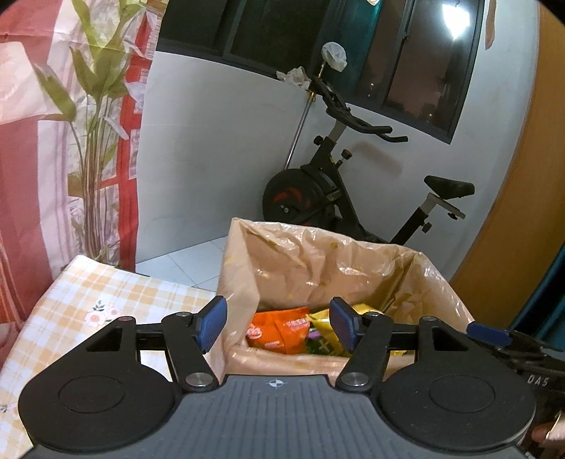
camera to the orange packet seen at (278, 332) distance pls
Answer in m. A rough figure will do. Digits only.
0.32
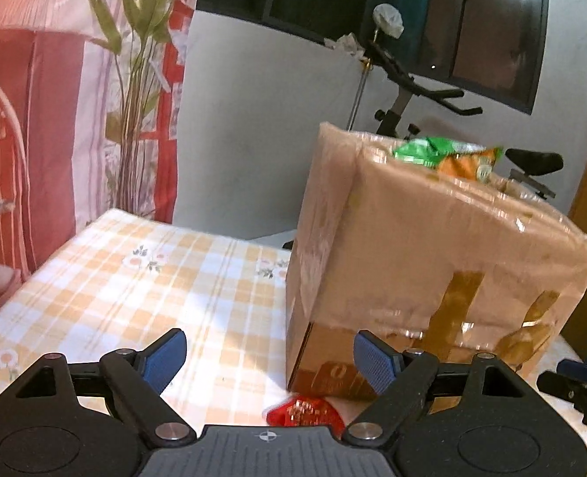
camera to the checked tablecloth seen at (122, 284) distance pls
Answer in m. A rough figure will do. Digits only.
0.36
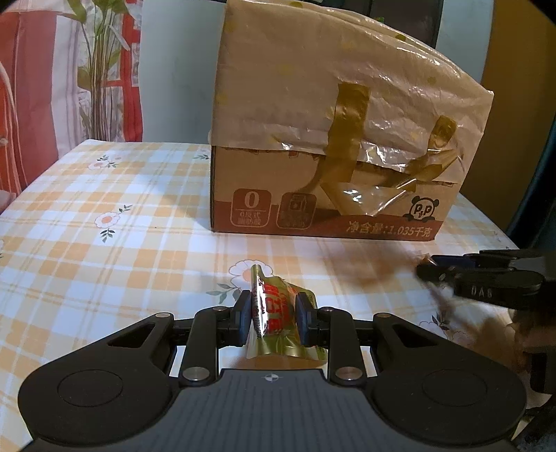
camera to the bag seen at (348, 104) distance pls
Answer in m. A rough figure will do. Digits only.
0.19
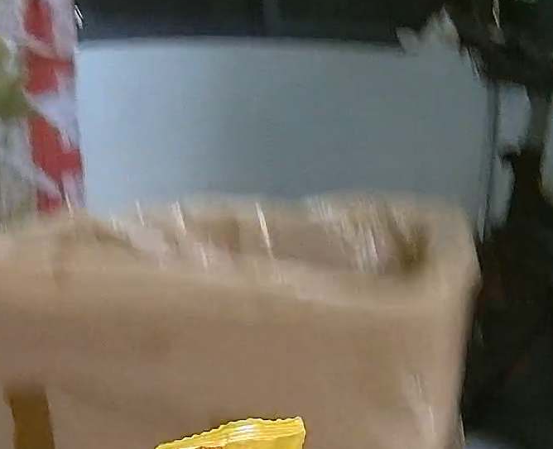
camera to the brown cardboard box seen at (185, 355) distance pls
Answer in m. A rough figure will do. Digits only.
0.23
